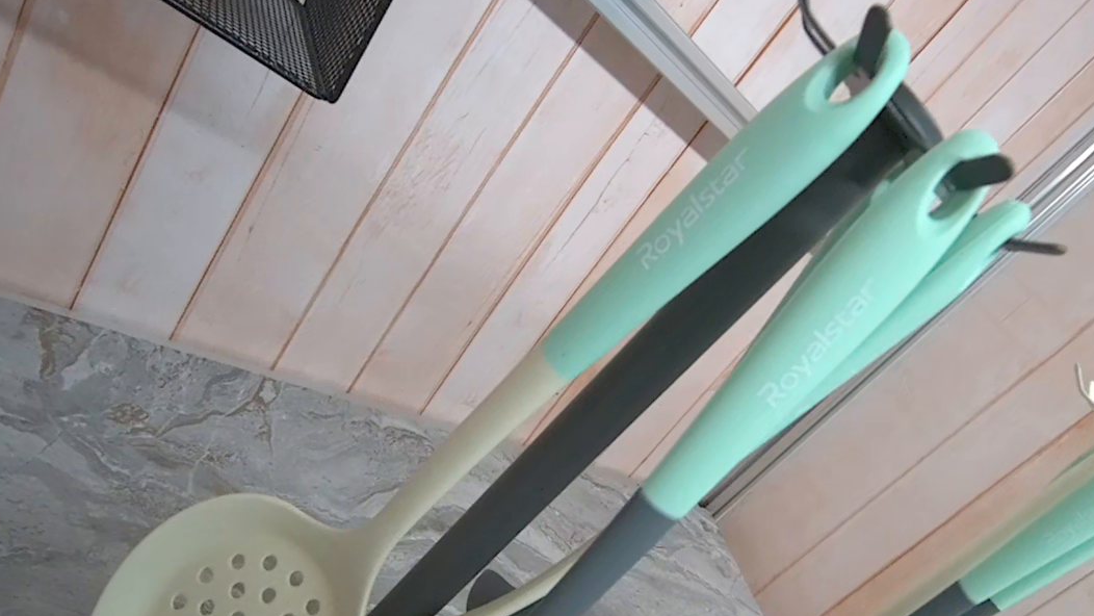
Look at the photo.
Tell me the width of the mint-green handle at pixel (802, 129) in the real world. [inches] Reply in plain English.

The width of the mint-green handle at pixel (802, 129) is 0.7 in.

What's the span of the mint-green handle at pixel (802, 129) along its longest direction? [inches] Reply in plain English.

Measured end to end, the mint-green handle at pixel (802, 129) is approximately 4.5 in.

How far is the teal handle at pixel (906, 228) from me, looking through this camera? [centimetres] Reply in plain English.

The camera is separated from the teal handle at pixel (906, 228) by 15.2 cm.

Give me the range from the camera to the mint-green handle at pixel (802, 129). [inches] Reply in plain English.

The distance between the lens and the mint-green handle at pixel (802, 129) is 6.0 in.

